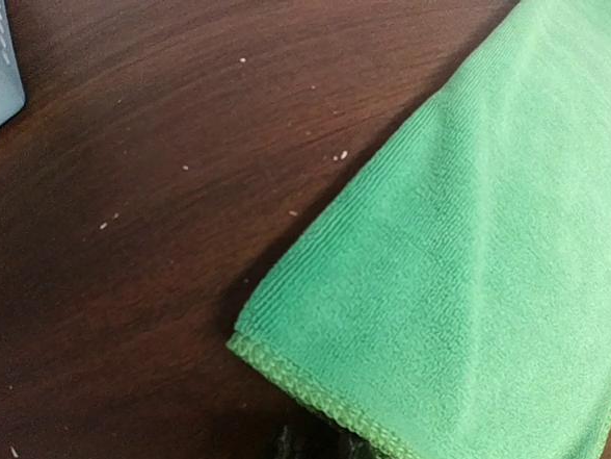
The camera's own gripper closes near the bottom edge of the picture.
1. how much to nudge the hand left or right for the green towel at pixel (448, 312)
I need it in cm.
right: 4.2 centimeters
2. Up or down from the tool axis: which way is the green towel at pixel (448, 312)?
up
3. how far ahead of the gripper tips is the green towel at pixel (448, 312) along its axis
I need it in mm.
26 millimeters
